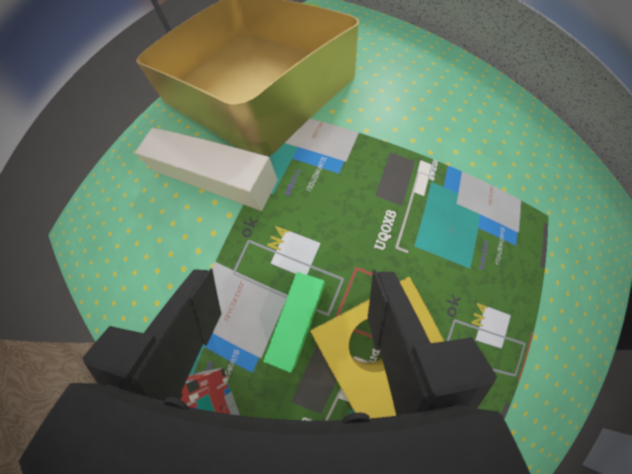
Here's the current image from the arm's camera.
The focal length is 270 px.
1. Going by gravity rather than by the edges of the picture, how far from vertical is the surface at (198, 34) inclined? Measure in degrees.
0
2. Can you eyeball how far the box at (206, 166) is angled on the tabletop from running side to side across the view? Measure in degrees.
23
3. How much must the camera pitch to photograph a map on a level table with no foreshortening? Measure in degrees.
17
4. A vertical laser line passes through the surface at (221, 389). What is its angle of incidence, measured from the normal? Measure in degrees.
90
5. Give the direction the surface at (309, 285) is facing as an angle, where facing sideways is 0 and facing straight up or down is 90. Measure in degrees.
90
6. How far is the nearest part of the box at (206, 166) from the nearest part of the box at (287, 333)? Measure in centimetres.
7.6
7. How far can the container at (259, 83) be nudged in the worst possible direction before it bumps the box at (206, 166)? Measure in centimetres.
1.7
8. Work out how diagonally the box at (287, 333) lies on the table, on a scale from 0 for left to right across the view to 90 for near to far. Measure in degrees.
70
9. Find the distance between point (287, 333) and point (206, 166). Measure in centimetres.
16.5
